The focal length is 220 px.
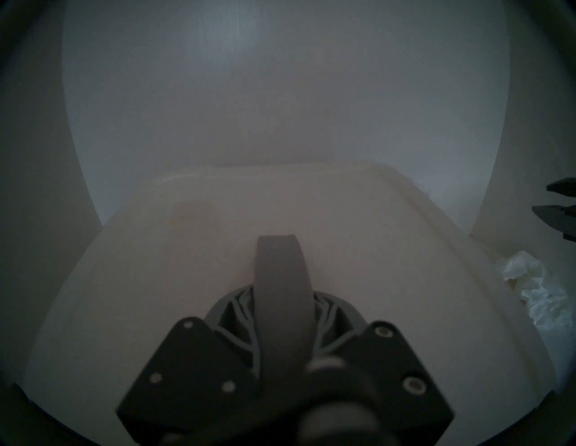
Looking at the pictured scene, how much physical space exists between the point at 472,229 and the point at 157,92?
3.001 ft

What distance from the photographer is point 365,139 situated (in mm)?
391

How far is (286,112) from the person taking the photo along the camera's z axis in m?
0.329

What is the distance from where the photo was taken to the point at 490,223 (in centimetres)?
59.2

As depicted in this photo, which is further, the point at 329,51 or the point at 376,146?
the point at 376,146

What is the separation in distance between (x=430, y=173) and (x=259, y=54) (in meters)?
0.444

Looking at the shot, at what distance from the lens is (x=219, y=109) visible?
0.979 feet

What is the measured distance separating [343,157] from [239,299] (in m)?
0.351

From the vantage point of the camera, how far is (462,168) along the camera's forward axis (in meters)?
0.508

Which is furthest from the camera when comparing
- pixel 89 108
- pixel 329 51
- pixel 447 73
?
pixel 447 73

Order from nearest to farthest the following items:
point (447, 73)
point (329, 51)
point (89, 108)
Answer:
point (89, 108), point (329, 51), point (447, 73)

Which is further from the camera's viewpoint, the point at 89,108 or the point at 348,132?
the point at 348,132

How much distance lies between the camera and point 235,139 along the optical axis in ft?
1.064

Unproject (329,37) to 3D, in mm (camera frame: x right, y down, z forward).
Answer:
(64, -276, 290)

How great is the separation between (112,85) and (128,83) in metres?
0.023

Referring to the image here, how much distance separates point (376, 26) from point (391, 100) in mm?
128

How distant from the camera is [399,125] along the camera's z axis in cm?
39.8

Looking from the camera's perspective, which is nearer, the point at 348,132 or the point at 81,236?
the point at 81,236

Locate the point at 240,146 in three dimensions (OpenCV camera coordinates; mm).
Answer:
(-71, -116, 332)

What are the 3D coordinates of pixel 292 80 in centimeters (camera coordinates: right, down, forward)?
(0.9, -21.0, 30.8)

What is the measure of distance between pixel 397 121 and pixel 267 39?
27.3cm

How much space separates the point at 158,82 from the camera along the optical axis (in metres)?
0.257

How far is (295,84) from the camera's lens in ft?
1.022
